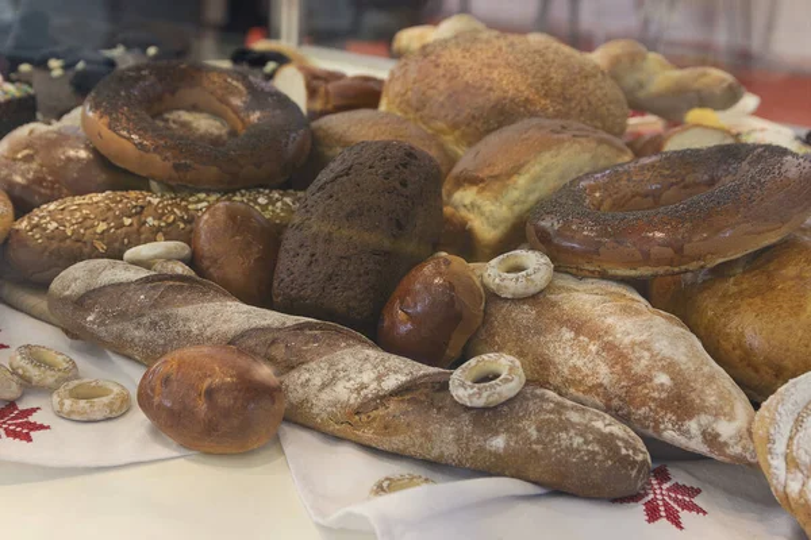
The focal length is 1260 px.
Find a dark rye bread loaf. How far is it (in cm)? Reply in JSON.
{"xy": [360, 234], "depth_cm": 97.7}
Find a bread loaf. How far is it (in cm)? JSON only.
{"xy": [357, 382], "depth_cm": 85.7}
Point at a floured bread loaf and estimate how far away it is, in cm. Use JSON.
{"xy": [622, 363], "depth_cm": 86.5}
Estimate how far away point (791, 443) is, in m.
0.768
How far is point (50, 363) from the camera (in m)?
0.924
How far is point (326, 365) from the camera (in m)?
0.877
